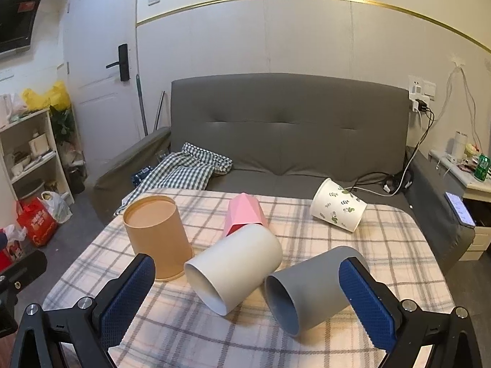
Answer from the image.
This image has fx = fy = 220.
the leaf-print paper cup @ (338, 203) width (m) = 0.060
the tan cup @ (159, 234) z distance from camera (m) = 0.240
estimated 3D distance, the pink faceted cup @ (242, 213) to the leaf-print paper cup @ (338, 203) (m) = 0.151
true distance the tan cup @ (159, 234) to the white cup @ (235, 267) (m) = 0.099
